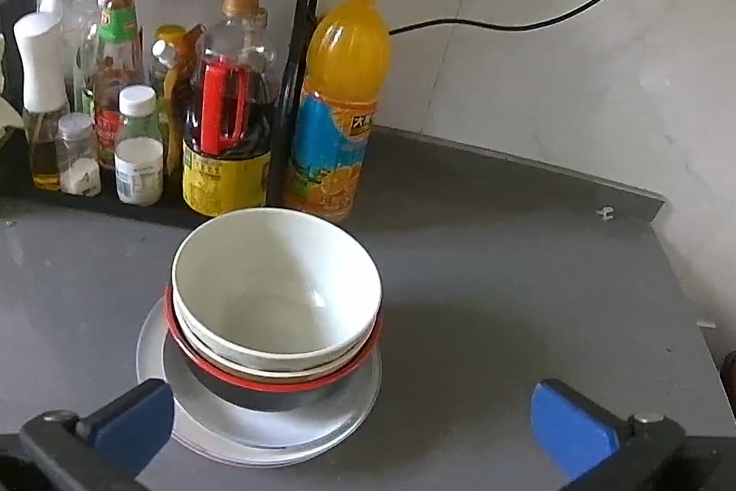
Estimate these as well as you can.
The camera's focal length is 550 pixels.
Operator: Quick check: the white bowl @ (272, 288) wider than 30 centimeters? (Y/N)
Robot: N
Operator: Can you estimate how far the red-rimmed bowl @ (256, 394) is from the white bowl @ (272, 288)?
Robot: Approx. 11.0 centimeters
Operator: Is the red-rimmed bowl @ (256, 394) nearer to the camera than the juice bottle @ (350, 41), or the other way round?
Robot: The red-rimmed bowl
